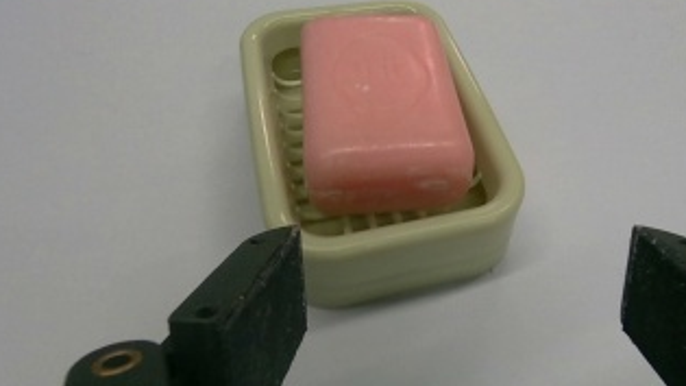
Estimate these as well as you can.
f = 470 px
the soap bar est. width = 51 mm
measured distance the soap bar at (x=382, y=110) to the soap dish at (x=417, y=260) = 48 mm
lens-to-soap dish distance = 148 mm
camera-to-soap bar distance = 148 mm
